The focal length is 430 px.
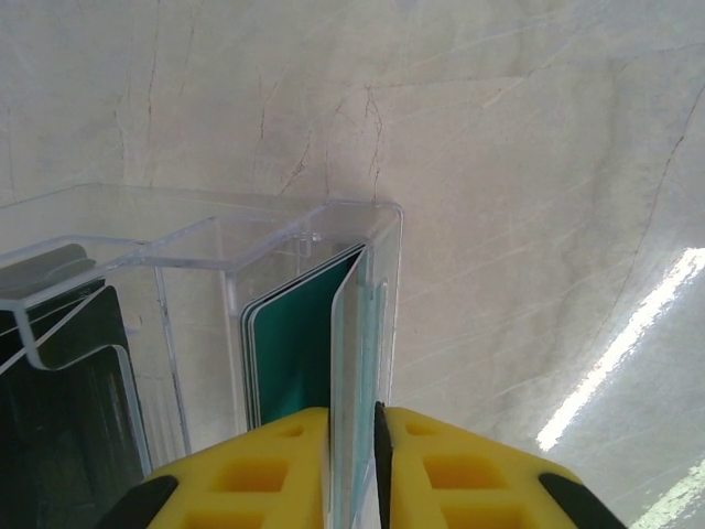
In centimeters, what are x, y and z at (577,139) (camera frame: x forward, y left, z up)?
(11.2, -6.0, 3.3)

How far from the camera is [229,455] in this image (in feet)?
0.227

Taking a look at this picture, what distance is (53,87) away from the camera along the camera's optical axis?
0.422 feet

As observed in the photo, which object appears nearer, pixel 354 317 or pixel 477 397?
pixel 354 317

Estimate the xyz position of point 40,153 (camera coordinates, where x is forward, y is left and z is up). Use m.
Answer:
(0.137, 0.098, 0.036)

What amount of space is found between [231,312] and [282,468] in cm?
8.3

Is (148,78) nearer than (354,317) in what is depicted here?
No

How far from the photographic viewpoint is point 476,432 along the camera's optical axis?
0.151m

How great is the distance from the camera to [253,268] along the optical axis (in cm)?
13.5

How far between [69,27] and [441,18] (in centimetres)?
10.3

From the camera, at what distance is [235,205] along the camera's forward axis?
133 millimetres

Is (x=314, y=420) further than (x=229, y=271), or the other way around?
(x=229, y=271)

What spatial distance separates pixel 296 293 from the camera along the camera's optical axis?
89 millimetres

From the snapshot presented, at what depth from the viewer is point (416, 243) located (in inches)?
5.07

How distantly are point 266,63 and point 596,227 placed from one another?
0.101 meters

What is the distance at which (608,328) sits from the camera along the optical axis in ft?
0.424

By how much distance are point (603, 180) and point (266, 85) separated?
0.094 metres

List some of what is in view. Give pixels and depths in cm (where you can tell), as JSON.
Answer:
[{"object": "clear box", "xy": [198, 276]}, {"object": "glossy teal card", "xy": [289, 353], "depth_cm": 9.1}]
